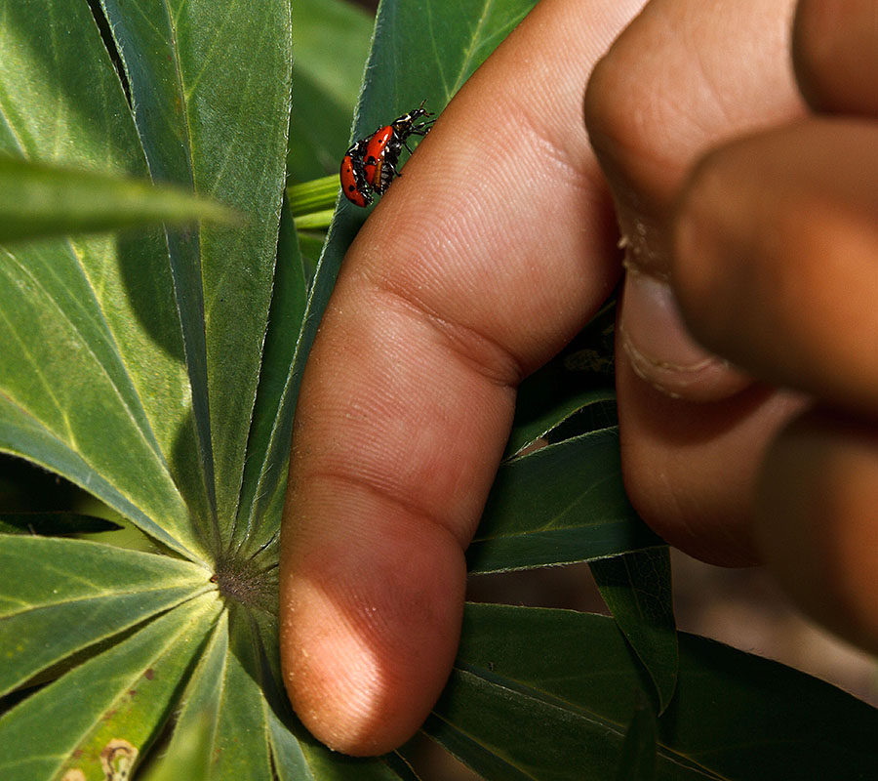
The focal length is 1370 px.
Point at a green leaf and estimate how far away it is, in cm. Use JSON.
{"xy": [272, 404], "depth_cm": 11.3}
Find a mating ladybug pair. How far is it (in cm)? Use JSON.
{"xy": [379, 156], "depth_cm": 11.6}
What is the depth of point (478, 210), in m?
0.107
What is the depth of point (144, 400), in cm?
10.4
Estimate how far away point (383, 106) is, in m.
0.115
